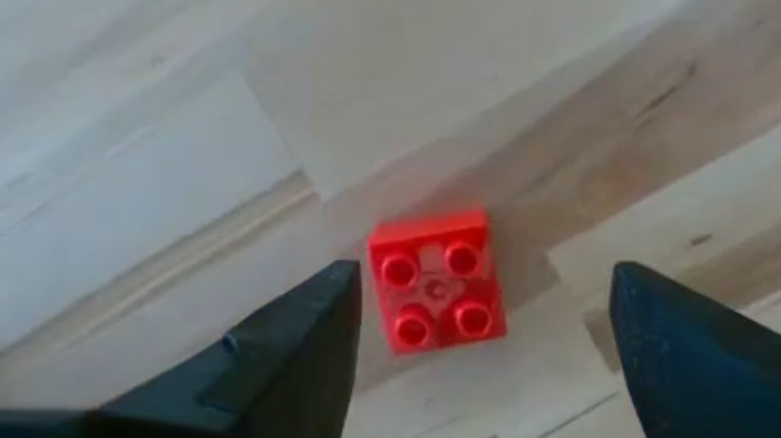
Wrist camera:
<question>What's the camera's distance to the red block?
(1) 313 mm
(2) 160 mm</question>
<answer>2</answer>
<question>Not the length, the width: how wide is the red block?
(1) 18 mm
(2) 32 mm</question>
<answer>2</answer>
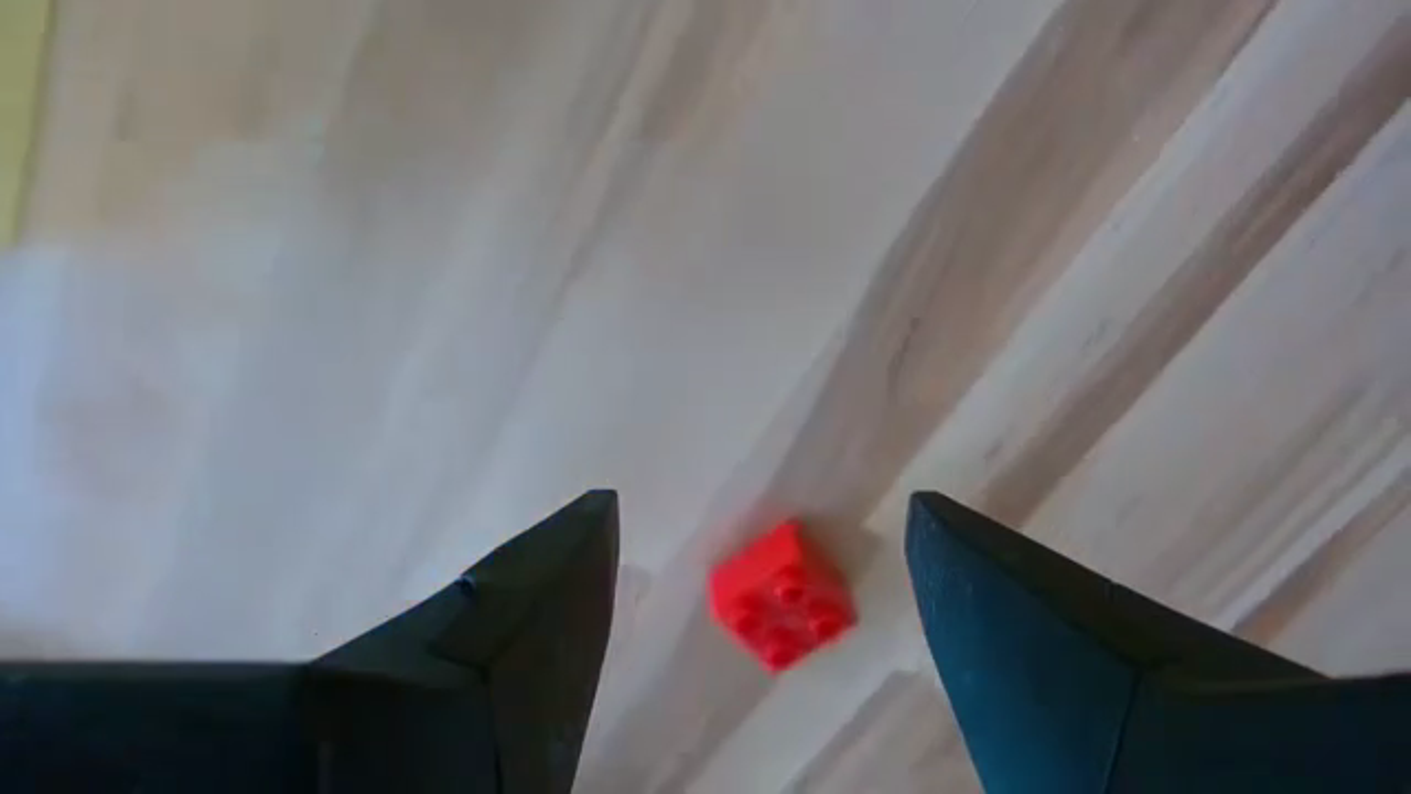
<question>What's the camera's distance to the loose red block?
(1) 201 mm
(2) 128 mm</question>
<answer>1</answer>
<question>Not the length, the width: how wide is the loose red block?
(1) 75 mm
(2) 38 mm
(3) 147 mm
(4) 19 mm</question>
<answer>2</answer>
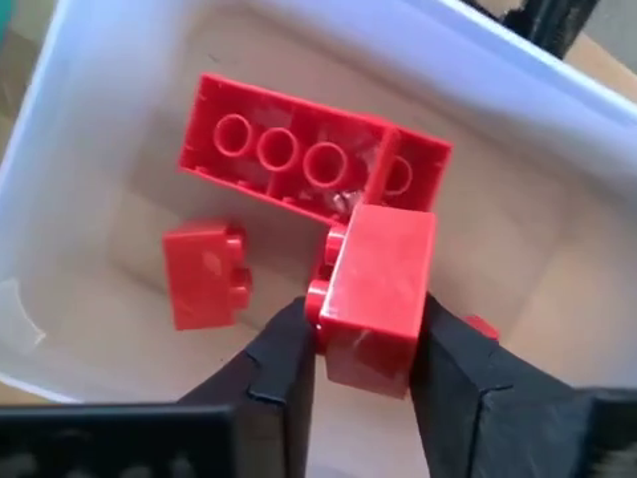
<question>What's the camera's distance to the red block?
(1) 236 mm
(2) 52 mm
(3) 86 mm
(4) 143 mm</question>
<answer>3</answer>
